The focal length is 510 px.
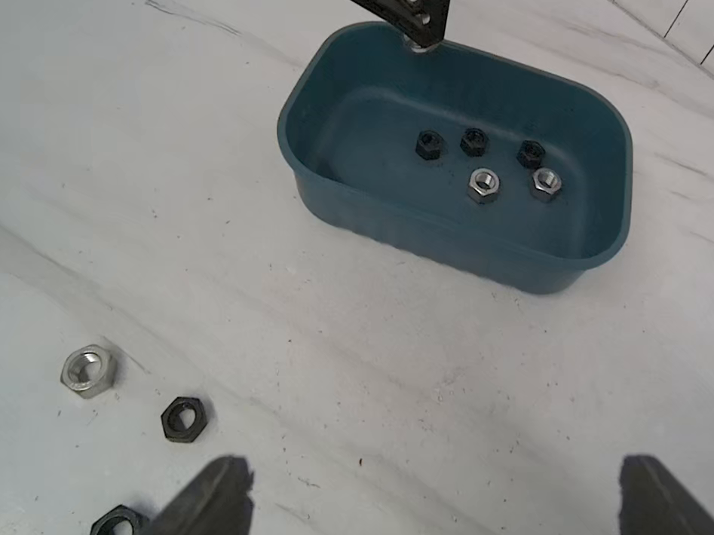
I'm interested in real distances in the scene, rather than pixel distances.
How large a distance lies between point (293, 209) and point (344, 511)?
0.192m

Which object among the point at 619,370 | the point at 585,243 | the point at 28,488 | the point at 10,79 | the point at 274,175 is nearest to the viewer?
the point at 28,488

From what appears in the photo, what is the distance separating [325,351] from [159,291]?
0.114 m

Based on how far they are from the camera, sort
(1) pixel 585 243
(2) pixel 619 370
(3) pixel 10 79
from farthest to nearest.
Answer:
1. (3) pixel 10 79
2. (1) pixel 585 243
3. (2) pixel 619 370

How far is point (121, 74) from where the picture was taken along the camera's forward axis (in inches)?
17.60

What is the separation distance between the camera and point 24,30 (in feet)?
1.533

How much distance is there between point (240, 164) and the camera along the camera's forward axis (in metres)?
0.409

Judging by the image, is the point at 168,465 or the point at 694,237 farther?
the point at 694,237

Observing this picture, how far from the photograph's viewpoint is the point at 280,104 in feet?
1.444

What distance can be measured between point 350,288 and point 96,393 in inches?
6.11

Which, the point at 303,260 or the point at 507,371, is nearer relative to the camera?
the point at 507,371

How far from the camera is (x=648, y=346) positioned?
34.3 centimetres

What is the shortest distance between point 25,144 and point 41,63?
8.4cm

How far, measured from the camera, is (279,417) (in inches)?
12.69

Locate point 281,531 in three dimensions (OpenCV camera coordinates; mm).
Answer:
(-36, 127, 297)

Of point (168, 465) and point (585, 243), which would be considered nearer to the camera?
point (168, 465)

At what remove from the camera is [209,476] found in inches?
3.76

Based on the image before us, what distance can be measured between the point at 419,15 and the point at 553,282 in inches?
7.32

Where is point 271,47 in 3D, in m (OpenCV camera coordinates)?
(-0.079, -0.194, 0.473)

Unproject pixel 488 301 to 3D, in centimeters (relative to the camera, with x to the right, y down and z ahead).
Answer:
(9.5, 2.2, 35.7)

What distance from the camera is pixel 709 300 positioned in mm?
362

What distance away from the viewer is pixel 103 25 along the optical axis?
475 millimetres

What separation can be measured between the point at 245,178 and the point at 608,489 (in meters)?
0.318
